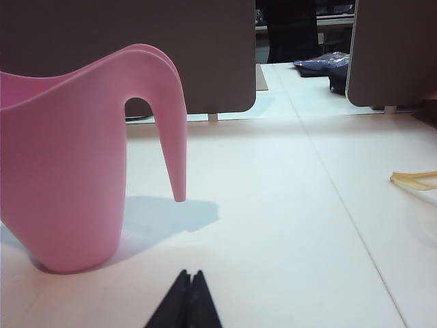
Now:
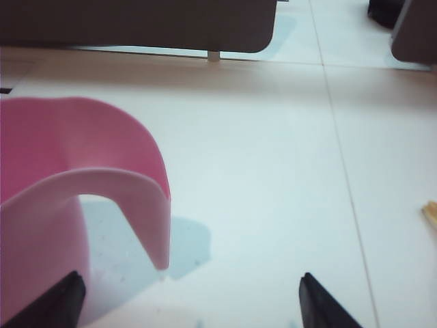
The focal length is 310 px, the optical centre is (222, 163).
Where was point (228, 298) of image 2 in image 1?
[235, 238]
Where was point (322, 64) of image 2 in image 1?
[298, 117]
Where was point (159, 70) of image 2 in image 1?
hidden
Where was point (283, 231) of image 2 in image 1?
[277, 201]
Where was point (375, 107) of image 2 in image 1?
[343, 134]
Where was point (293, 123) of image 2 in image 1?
[279, 146]
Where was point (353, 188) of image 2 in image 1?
[332, 174]
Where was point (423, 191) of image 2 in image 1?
[389, 172]
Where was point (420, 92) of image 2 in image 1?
[378, 124]
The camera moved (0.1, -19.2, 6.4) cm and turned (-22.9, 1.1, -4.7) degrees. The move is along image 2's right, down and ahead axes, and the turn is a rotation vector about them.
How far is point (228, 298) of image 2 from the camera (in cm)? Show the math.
In image 1: (235, 238)
Lens distortion: small
Without the rotation = (235, 238) rotated by (22.9, -1.1, 4.7) degrees = (228, 113)
Shift in y = 113 - 298 = -185 px
Pixels from centre = 113 - 163 = -50 px
Depth = (focal length · move down - pixels from centre · move ahead) / shift = (310 · (-19.2) - (-50) · 6.4) / (-185) = (-5952 - (-320)) / (-185) = -5632 / (-185) = 30.4 cm
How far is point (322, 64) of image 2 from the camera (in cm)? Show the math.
In image 1: (298, 117)
Lens distortion: small
Without the rotation = (298, 117) rotated by (22.9, -1.1, 4.7) degrees = (312, -17)
Shift in y = -17 - 64 = -81 px
Pixels from centre = -17 - 163 = -180 px
Depth = (focal length · move down - pixels from centre · move ahead) / shift = (310 · (-19.2) - (-180) · 6.4) / (-81) = (-5952 - (-1152)) / (-81) = -4800 / (-81) = 59.3 cm
